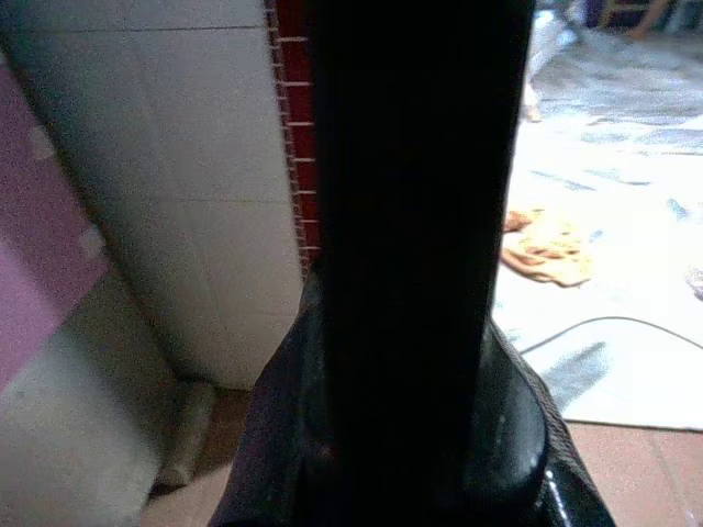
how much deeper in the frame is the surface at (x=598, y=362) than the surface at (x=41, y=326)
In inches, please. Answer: 19.5 in
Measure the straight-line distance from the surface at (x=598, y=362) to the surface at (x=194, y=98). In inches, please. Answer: 38.2 in
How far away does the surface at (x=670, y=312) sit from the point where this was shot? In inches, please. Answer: 43.9 in
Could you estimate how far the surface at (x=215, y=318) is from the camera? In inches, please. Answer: 34.2 in
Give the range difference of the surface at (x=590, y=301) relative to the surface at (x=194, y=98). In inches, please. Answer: 23.1 in
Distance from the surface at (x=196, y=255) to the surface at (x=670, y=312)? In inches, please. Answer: 43.9 in
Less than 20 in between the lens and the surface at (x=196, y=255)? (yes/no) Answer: No
